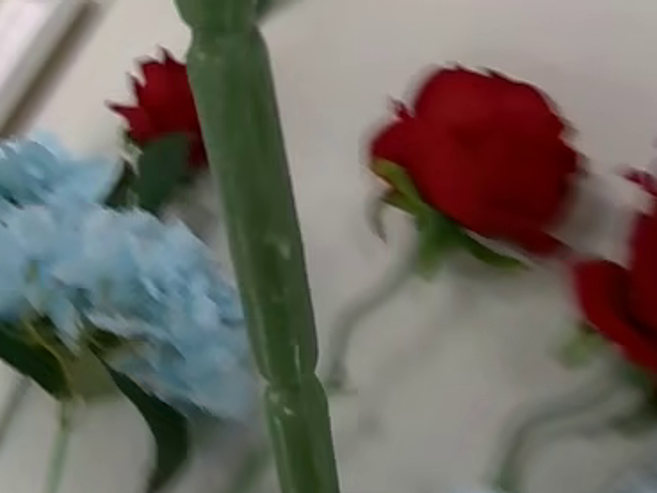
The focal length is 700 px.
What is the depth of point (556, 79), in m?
0.33
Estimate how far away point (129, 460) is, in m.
0.39
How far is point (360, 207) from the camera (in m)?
0.37
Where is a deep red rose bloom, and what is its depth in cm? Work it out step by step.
Position in the image: (479, 152)
Edge pixels: (415, 102), (564, 201)
Span in pixels = sqrt((564 - 415)^2 + (201 - 102)^2) = 179 px
Physical span ≈ 7.2 cm
Distance = focal length * physical span / span in pixels = 700 * 7.2 / 179 = 28.2 cm
